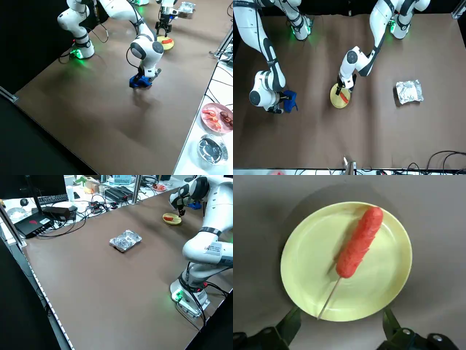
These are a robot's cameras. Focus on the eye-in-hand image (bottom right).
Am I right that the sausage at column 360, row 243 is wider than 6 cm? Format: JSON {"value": false}
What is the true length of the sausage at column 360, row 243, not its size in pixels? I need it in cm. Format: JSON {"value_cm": 9.5}
